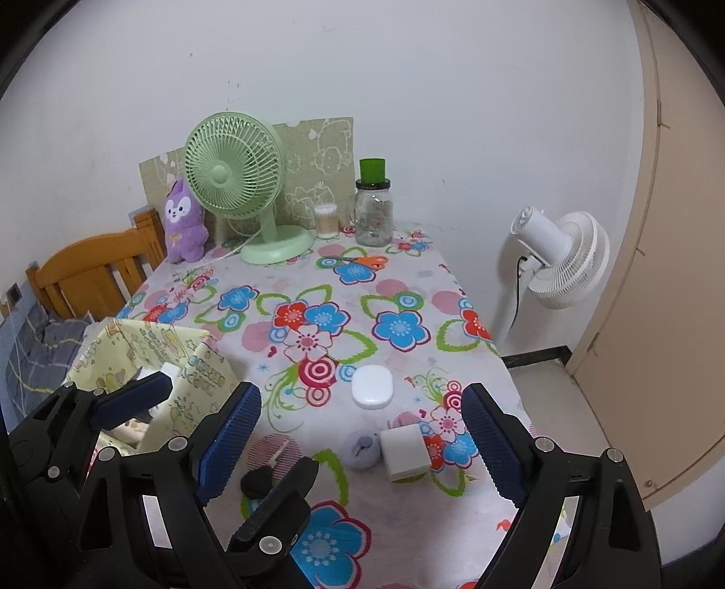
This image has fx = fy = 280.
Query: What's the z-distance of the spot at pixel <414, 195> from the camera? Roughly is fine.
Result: Roughly 0.66 m
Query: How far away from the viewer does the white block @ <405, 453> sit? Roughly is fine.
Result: Roughly 0.22 m
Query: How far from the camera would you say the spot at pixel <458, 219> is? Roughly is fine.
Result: Roughly 0.71 m
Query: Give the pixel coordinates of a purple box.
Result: Not in frame
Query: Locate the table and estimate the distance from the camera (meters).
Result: <408, 521>, 0.19 m
